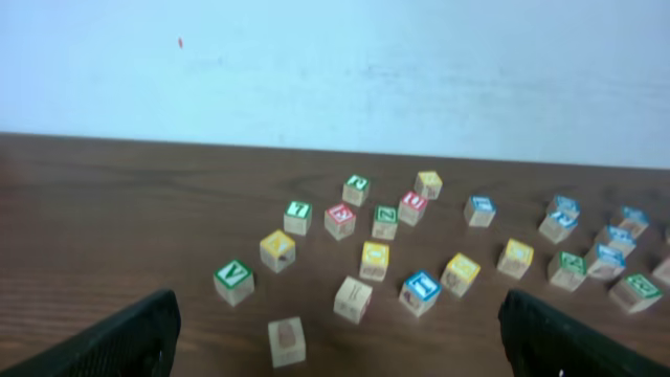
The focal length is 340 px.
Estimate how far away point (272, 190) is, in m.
0.512
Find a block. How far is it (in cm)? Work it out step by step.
Pixel: (354, 293)
Edges: (344, 316), (360, 283)
Size in pixels = sqrt((360 - 344)^2 + (316 - 283)^2) = 37 px
Real size: about 3.8 cm
Depth = focal length * real size / size in pixels = 340 * 3.8 / 37 = 34.9 cm
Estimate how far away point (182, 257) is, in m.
0.405
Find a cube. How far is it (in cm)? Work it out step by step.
Pixel: (233, 278)
Edges: (219, 294), (250, 269)
Size in pixels = sqrt((250 - 219)^2 + (294 - 269)^2) = 40 px
Real size: about 4.2 cm
Depth = focal length * real size / size in pixels = 340 * 4.2 / 40 = 35.7 cm
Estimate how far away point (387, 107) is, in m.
0.558
